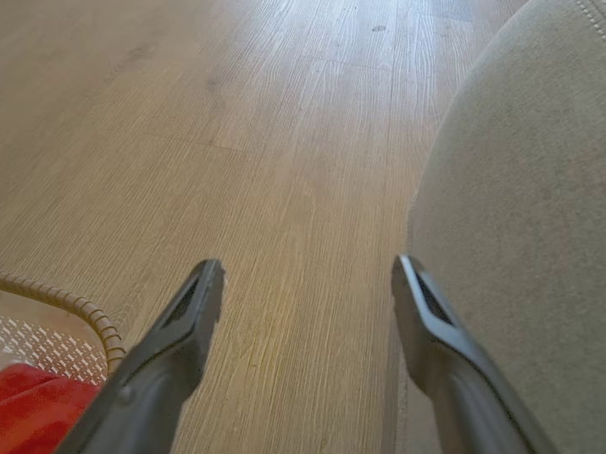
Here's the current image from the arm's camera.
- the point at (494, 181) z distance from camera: 20.3 centimeters.
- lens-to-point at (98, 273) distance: 45.9 centimeters.
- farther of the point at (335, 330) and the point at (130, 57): The point at (130, 57).
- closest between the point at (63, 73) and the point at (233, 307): The point at (233, 307).
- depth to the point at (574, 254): 14.6 centimeters.
